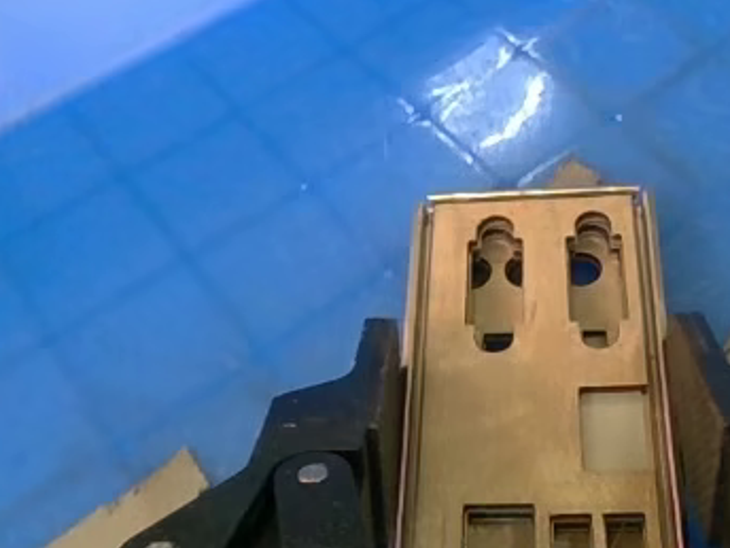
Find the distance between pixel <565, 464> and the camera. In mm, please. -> roughly 153 millimetres
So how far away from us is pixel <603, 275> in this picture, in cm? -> roughly 17.8 centimetres
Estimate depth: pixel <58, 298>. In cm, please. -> roughly 20.8 centimetres
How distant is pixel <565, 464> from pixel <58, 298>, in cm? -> roughly 11.7 centimetres
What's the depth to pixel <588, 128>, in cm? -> roughly 21.0 centimetres
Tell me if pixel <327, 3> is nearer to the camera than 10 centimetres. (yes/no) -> no
